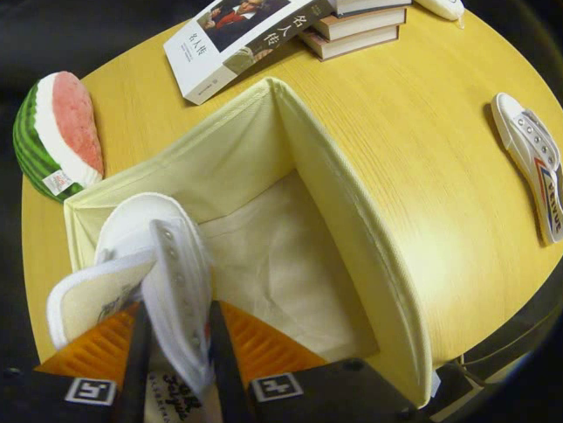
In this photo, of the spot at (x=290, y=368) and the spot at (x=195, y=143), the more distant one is the spot at (x=195, y=143).
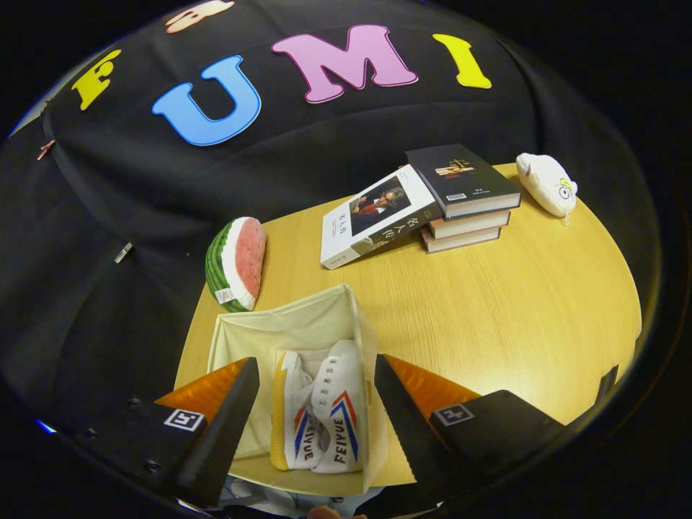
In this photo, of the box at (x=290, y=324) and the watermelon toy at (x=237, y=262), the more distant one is the watermelon toy.
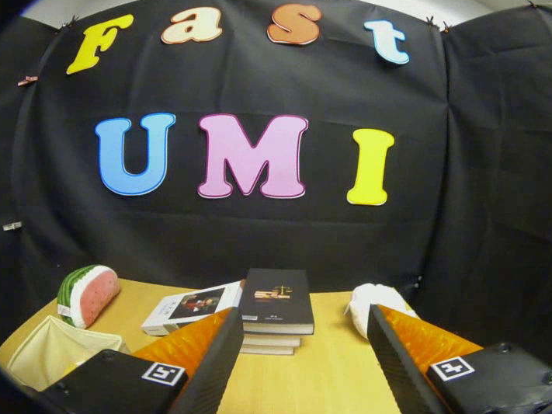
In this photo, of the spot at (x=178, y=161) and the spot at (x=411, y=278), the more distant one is the spot at (x=411, y=278).
